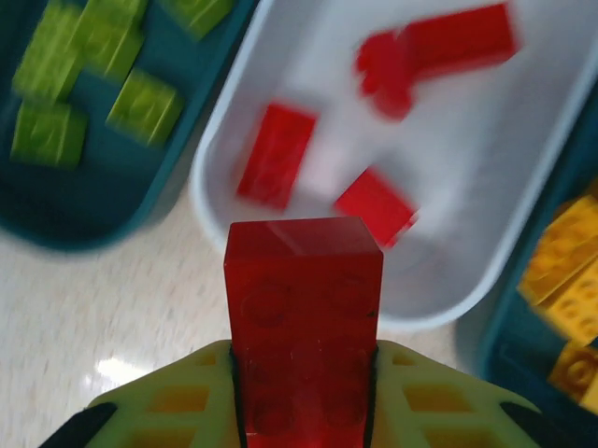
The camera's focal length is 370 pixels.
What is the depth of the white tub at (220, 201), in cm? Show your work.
Actual size ≈ 16.8 cm
Opposite edges: (242, 44), (542, 189)
Size in pixels = √((542 - 242)² + (189 - 44)²) = 333 px
Depth = focal length × actual size / size in pixels = 370 × 16.8 / 333 = 18.7 cm
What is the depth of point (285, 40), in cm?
21.4
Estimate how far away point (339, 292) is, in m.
0.072
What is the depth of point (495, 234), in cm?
19.7
